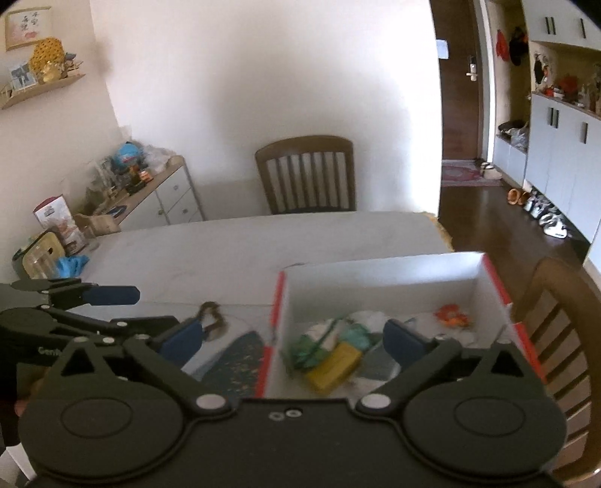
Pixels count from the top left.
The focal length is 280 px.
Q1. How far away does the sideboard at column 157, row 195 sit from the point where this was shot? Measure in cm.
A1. Estimated at 112 centimeters.

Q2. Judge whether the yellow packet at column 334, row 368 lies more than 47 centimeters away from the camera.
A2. no

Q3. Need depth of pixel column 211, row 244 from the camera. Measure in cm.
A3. Somewhere near 66 centimeters.

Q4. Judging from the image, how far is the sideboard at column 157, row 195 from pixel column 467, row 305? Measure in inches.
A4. They're about 47 inches apart.

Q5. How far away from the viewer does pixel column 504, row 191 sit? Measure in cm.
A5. Its depth is about 203 centimeters.

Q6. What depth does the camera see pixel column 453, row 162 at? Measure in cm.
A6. Estimated at 255 centimeters.

